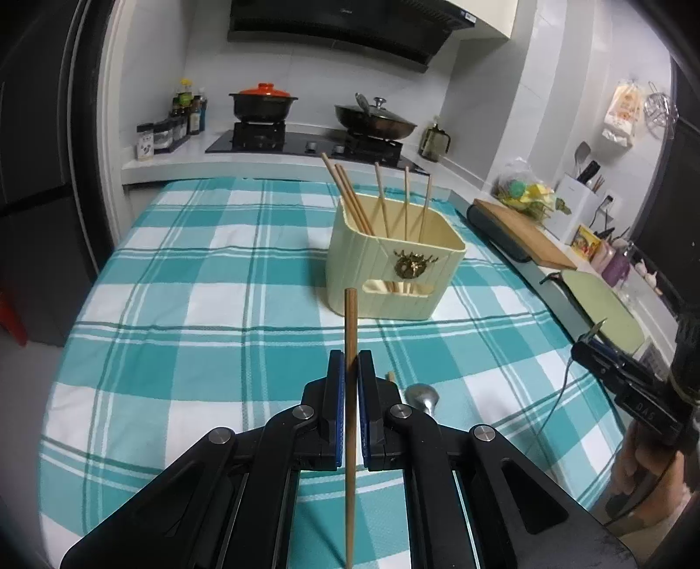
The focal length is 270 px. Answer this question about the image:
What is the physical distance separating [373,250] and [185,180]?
0.603 m

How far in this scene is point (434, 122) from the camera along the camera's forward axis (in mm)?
1124

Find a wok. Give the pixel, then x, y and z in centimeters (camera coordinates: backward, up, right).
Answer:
(374, 121), at (-77.2, 56.2, 9.0)

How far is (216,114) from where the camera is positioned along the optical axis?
0.911 m

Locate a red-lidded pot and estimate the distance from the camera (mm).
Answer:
(263, 103), 693 mm

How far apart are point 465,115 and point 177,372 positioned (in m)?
1.344

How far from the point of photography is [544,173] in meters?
0.796

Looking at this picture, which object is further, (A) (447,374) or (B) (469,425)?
(A) (447,374)

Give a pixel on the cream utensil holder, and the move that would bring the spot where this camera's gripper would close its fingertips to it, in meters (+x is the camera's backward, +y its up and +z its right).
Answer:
(394, 272), offset (-0.184, 0.056, 0.055)

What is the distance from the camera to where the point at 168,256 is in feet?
1.205

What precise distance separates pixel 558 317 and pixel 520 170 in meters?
0.672

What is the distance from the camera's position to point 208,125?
93.2 cm

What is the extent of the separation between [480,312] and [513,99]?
0.891 metres

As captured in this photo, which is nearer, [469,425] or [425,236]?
[469,425]

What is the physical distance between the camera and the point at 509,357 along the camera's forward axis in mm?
359

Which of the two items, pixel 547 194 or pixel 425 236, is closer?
pixel 425 236

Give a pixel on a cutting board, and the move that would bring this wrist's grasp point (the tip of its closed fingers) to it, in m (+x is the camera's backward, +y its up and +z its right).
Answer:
(521, 232), offset (-0.464, 0.186, 0.457)

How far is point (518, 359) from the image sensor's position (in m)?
0.359

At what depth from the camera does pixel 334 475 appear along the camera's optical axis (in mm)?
202

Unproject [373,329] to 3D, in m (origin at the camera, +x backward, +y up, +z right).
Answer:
(-0.351, -0.052, 0.034)

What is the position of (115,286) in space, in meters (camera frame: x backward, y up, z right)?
(-0.291, 0.006, -0.344)

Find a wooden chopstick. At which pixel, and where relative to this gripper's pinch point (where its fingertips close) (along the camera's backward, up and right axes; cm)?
(351, 324), offset (-0.6, 1.7, 0.2)
